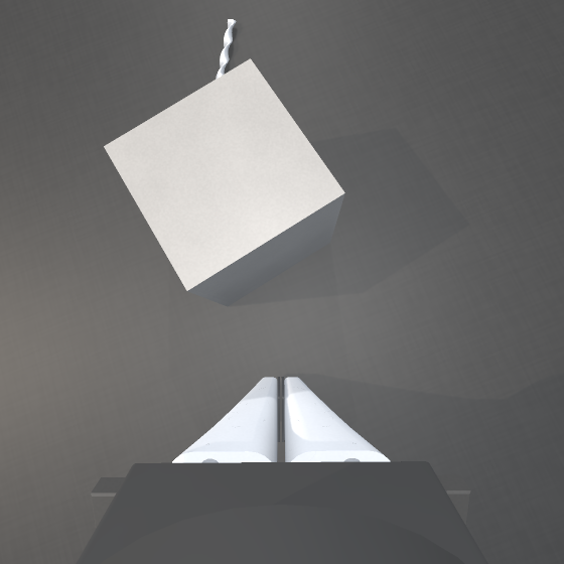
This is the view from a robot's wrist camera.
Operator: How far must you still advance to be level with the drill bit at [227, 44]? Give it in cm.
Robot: I'd say 5.8 cm.
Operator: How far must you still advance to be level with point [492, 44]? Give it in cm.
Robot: I'd say 5.3 cm.
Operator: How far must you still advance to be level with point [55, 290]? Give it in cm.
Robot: I'd say 2.5 cm.
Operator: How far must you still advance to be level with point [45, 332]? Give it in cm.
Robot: I'd say 1.9 cm.
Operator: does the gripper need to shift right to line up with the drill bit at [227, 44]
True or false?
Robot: false
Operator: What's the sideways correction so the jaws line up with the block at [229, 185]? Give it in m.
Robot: Probably 0.015 m left.
